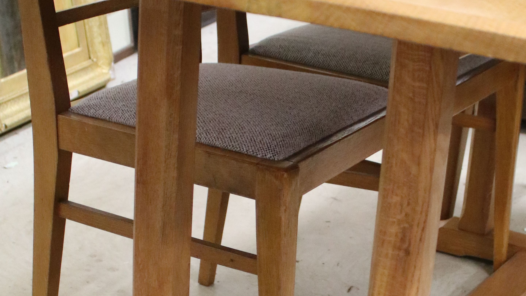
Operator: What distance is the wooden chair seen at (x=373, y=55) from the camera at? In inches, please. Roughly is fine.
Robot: 98 inches
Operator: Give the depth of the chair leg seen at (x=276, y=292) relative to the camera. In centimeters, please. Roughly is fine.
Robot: 208 centimeters
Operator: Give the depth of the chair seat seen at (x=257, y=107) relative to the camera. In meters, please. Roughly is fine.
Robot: 2.16 meters
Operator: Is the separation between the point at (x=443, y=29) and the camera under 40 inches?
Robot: no
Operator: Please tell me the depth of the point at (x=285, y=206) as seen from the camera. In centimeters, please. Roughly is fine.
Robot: 202 centimeters
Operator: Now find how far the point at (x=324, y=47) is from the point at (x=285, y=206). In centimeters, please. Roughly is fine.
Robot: 59 centimeters
